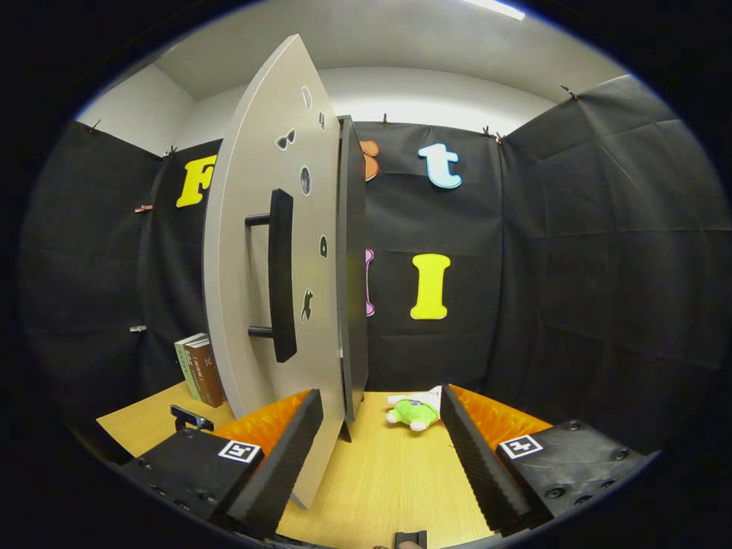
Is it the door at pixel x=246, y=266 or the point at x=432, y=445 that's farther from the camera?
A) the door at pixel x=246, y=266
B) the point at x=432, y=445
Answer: B
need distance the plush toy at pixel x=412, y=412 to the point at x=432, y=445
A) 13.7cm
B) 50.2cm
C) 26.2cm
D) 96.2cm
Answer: A
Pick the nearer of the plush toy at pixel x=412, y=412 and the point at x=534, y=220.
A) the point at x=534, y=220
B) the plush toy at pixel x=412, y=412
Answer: B
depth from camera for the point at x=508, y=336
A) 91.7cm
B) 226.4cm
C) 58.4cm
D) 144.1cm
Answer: A
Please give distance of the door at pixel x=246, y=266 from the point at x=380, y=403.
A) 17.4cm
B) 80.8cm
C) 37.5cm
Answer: B
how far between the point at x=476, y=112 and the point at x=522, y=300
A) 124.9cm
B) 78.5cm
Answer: A
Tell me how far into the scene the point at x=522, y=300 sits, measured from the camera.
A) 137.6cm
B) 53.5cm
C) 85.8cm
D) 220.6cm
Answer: C
